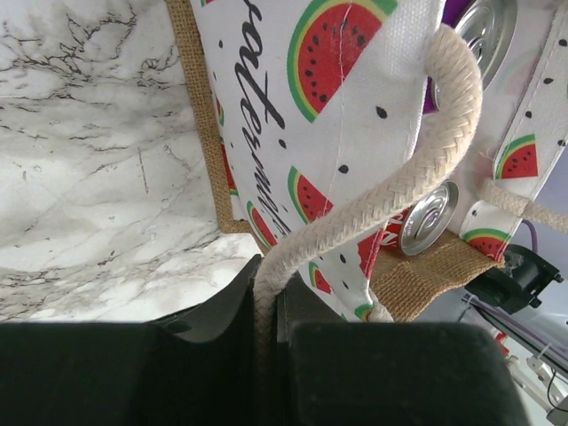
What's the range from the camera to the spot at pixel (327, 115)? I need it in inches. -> About 4.6 inches from the camera.
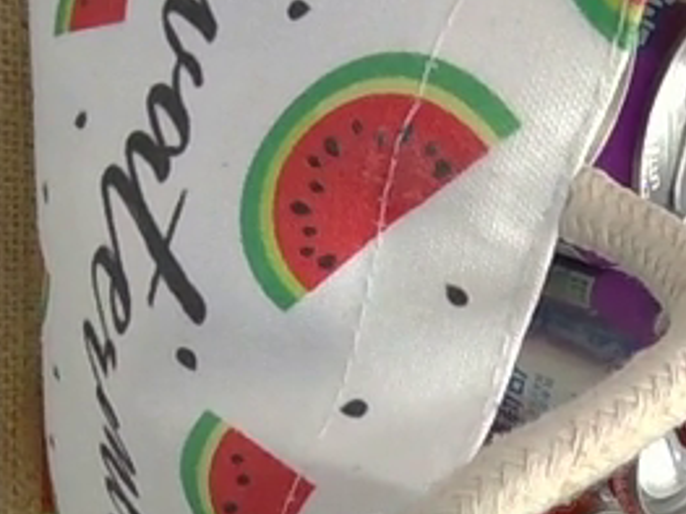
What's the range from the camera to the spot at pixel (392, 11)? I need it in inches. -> About 6.0 inches from the camera.
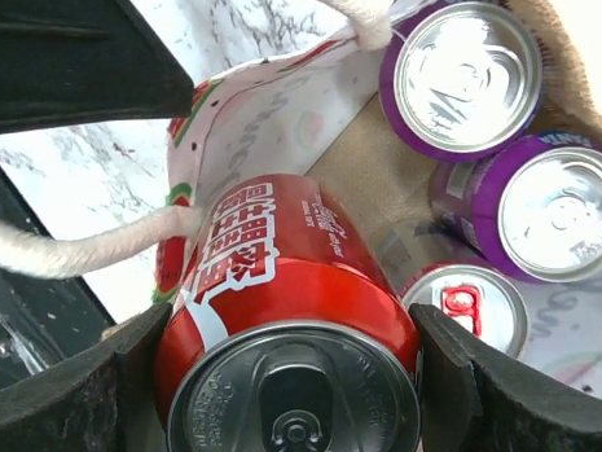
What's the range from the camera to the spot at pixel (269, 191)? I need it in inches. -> About 6.6 inches from the camera.
